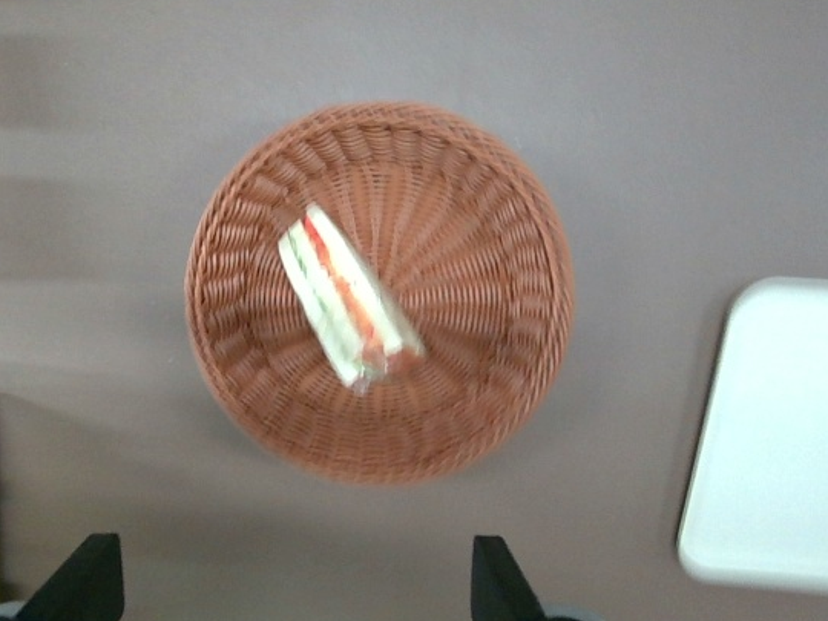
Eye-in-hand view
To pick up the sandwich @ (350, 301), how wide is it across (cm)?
~5.6 centimetres.

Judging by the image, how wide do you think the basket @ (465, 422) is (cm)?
~29.0 centimetres.

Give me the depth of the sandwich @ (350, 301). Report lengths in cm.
~40.2 centimetres.

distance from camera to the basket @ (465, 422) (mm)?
~488 millimetres.

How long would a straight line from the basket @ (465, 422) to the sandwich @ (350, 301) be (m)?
~0.158 metres.

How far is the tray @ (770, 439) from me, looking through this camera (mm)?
~508 millimetres.

